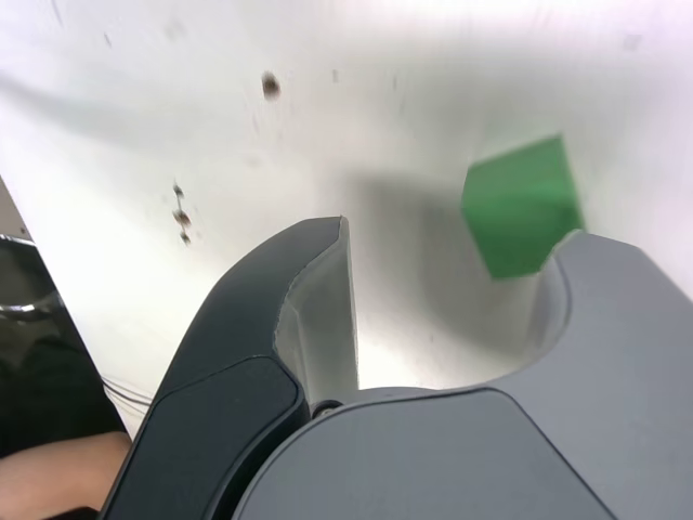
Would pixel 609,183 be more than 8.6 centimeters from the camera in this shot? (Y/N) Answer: Y
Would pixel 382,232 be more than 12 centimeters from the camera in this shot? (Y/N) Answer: Y
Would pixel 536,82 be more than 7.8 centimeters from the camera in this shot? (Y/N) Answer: Y
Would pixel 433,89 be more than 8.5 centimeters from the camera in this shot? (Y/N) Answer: Y
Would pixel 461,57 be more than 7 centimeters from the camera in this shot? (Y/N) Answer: Y
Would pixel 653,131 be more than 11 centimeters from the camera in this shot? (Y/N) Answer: Y
